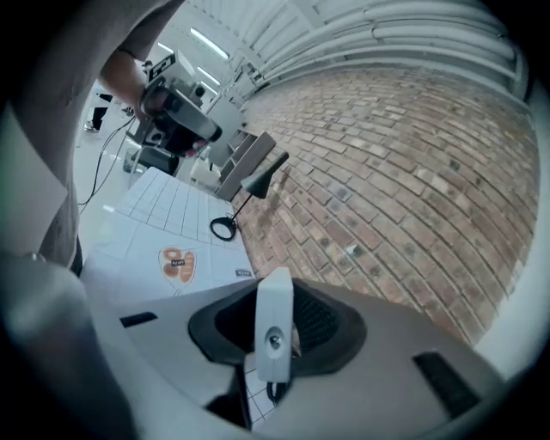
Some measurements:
What distance is pixel (x=176, y=193) from the camera at? Use centimeters. Number only. 64.1
Less than 130 centimeters between the lens and pixel (x=296, y=241)? True or false? true
depth from camera for pixel (x=236, y=99)
Use centimeters. Number only. 225.8
Not the pixel distance, the real one: how far is pixel (x=236, y=99) from pixel (x=272, y=122)? Use centimeters. Number only. 222.4
distance camera pixel (x=231, y=279)
Use centimeters. Number only. 52.0
What's the depth to pixel (x=272, y=122)? Use centimeters. Number only. 114.1
